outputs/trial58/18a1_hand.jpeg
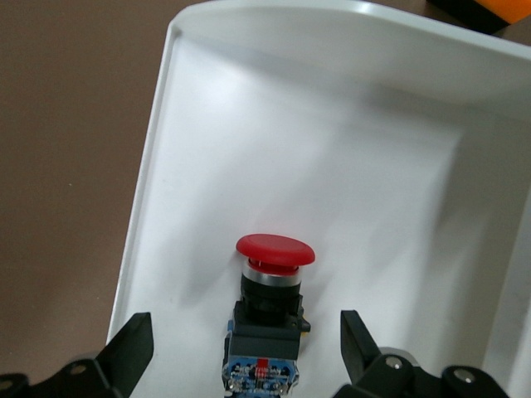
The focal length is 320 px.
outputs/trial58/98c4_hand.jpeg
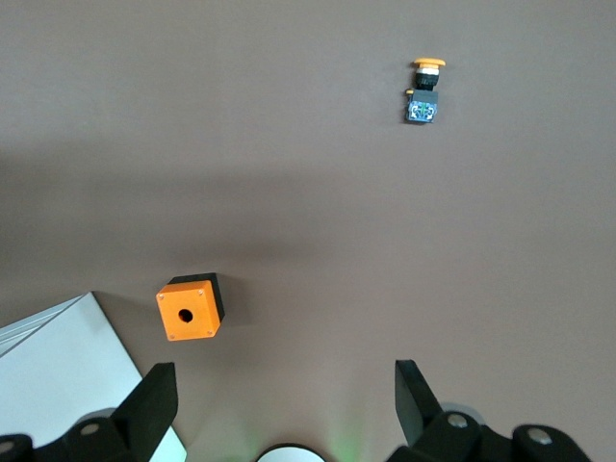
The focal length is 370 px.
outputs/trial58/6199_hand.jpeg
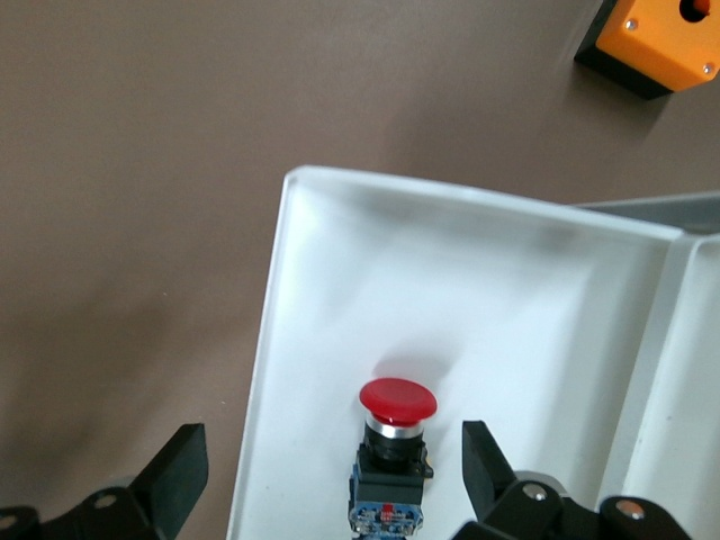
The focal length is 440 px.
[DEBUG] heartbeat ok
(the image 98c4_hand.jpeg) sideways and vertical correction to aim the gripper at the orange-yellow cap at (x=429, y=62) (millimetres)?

right: 163 / up: 236

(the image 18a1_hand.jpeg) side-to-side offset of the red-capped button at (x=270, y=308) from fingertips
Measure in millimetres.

right: 12

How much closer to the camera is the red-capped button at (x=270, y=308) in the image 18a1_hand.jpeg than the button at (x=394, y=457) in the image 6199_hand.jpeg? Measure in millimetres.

58

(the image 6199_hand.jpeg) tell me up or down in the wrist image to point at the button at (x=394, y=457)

down

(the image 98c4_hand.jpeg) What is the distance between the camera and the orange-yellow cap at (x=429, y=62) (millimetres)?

462

